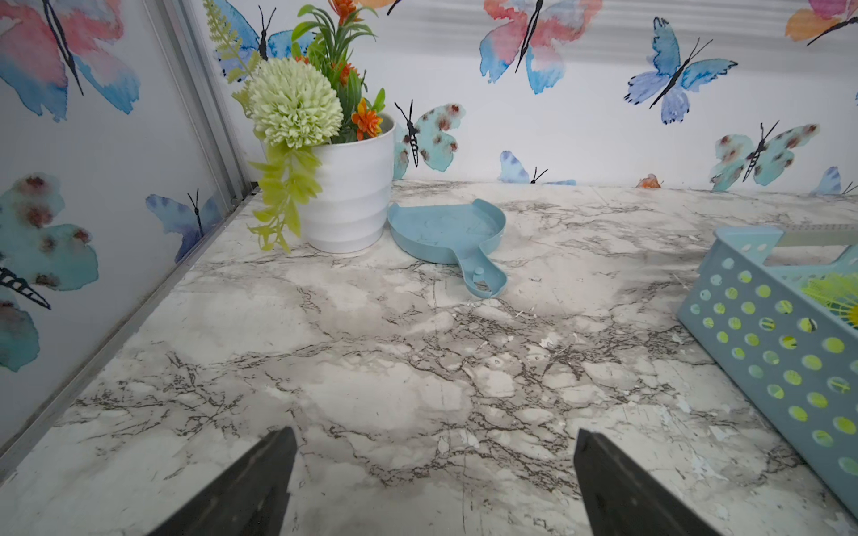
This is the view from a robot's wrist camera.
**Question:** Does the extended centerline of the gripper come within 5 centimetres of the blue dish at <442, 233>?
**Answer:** yes

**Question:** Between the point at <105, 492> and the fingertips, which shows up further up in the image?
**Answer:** the fingertips

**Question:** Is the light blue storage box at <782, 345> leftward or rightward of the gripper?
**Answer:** right

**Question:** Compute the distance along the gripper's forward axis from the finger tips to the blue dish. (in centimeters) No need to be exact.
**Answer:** 28 centimetres

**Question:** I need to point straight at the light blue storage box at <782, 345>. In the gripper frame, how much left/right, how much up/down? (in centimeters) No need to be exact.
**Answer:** right 23 centimetres; down 4 centimetres

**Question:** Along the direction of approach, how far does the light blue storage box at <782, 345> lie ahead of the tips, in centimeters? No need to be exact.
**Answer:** 10 centimetres

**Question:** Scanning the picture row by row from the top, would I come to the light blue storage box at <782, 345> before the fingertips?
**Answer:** yes

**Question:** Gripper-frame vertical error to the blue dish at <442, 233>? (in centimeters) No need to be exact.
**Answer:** down 4 centimetres

